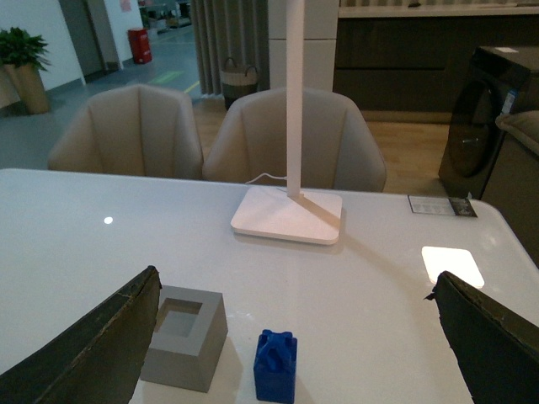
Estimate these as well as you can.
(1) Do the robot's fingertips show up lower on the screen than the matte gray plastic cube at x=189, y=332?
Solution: no
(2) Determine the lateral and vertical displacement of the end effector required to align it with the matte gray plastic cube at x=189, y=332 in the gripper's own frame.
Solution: left 10.1cm, then down 25.1cm
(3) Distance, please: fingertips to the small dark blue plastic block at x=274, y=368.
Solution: 29.6cm
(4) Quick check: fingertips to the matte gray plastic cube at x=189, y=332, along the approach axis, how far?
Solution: 18.5cm
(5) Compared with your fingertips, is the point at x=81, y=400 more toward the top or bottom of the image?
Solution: bottom
